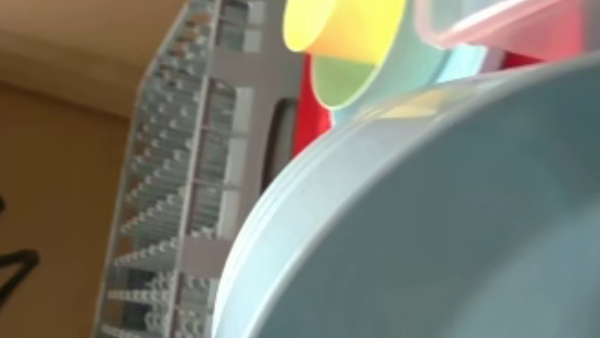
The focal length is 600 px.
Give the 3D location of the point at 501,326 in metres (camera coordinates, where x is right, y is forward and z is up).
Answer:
(0.045, 0.143, -0.036)

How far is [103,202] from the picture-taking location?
3.500 ft

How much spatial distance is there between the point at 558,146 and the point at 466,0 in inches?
5.16

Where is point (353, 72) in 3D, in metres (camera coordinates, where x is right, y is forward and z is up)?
(0.036, 0.428, 0.068)

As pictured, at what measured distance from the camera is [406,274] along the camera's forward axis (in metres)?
0.134

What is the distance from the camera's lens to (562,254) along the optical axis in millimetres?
138

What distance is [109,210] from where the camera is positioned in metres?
1.070

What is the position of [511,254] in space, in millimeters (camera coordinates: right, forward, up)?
(45, 138, -19)

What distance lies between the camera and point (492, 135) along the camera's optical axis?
0.116 metres

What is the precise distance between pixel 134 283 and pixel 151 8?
0.406 meters

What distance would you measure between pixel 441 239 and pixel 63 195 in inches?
40.11

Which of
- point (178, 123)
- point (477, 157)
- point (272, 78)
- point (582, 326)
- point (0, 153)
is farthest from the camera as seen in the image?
point (0, 153)

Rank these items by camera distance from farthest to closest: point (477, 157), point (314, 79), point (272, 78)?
point (272, 78) → point (314, 79) → point (477, 157)

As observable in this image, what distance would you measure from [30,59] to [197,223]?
2.231 feet

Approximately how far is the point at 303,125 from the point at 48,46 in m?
0.647

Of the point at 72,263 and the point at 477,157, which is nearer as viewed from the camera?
the point at 477,157

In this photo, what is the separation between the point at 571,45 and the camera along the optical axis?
0.766ft

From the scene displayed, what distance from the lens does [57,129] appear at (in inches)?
41.83

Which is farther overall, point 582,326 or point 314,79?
point 314,79

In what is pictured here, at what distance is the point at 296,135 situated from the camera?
0.549 meters

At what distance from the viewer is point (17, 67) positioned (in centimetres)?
101.7

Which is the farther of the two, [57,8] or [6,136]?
[6,136]

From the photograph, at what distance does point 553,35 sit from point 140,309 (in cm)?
70.0
